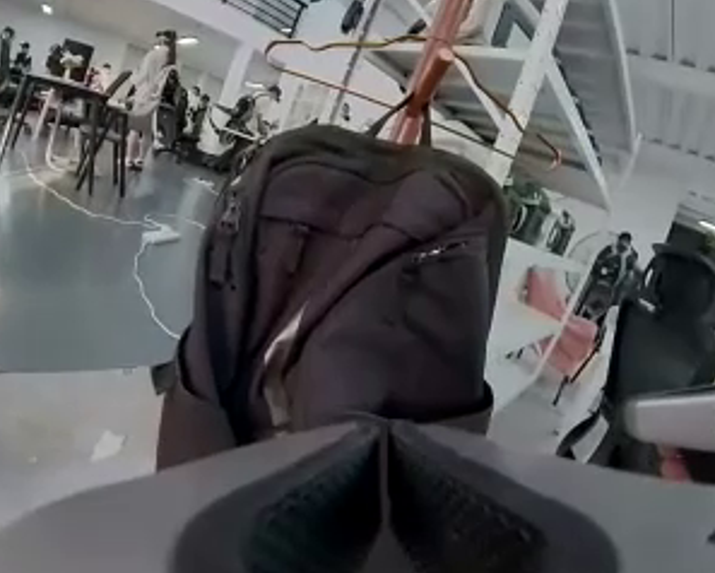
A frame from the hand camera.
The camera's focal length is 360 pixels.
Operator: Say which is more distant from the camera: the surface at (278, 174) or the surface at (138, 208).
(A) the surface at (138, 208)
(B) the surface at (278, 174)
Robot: A
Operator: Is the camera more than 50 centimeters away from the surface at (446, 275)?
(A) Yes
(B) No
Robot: B
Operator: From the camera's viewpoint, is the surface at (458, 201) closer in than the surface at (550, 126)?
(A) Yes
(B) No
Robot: A
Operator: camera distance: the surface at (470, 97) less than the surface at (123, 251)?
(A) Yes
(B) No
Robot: A
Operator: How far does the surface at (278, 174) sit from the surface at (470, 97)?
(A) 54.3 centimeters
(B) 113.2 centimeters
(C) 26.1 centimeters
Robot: B
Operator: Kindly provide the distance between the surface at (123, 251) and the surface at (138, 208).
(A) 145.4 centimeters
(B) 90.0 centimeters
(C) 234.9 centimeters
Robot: B
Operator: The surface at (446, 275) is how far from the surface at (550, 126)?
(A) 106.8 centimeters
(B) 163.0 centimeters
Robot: A
